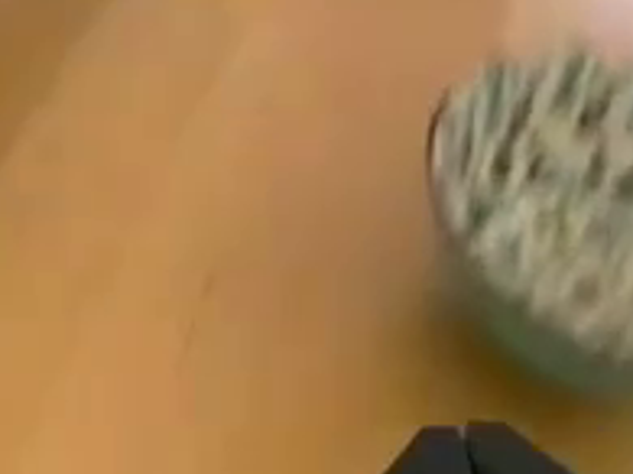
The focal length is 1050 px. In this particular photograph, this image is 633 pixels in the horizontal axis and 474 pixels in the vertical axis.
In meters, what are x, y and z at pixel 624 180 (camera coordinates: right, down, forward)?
(0.100, -0.018, 0.339)

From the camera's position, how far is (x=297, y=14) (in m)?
0.40

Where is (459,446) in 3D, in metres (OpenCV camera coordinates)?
(0.013, 0.020, 0.097)

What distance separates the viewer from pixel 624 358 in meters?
0.27

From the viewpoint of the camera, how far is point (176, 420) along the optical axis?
28.0cm

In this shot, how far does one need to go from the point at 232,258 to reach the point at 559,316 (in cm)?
10.1

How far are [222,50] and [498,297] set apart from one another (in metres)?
0.15

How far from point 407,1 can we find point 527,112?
115 mm

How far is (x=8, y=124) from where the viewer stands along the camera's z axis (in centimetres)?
33.8

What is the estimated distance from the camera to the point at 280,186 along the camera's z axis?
0.34 metres

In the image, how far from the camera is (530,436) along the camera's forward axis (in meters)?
0.30

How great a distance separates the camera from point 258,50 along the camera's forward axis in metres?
0.39

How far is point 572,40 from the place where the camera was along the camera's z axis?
0.43 m

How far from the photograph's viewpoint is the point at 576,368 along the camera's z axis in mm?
285

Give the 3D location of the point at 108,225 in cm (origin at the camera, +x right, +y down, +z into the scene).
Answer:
(-6.3, -0.3, 31.9)

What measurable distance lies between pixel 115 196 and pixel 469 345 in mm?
118
